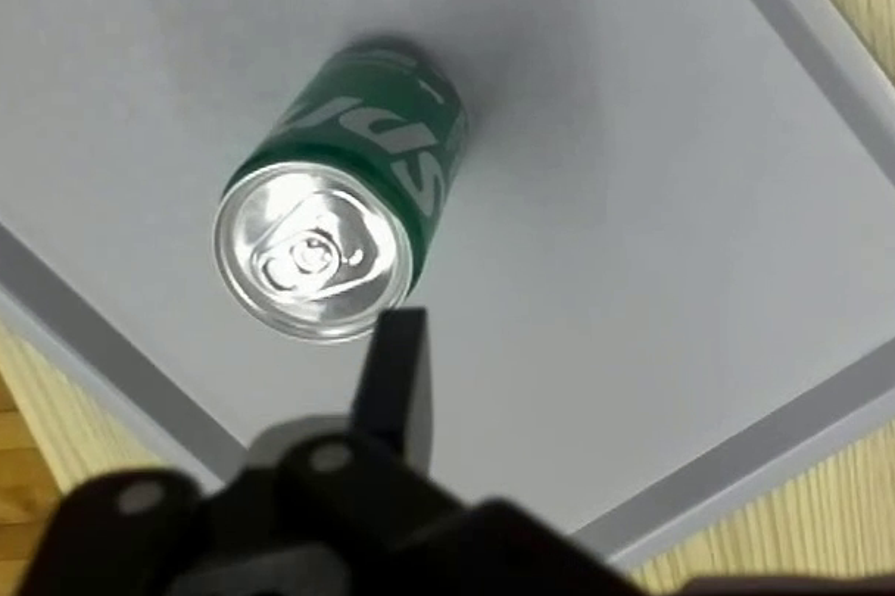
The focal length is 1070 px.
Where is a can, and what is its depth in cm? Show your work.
Location: (334, 200)
Edge pixels: (272, 131), (426, 256)
Span in pixels = √((426 − 272)² + (256 − 131)²) = 198 px
Actual span ≈ 5.3 cm
Distance from the camera = focal length × actual span / span in pixels = 1070 × 5.3 / 198 = 28.6 cm
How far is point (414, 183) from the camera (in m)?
0.291
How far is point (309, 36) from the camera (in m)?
0.366
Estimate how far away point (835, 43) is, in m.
0.339
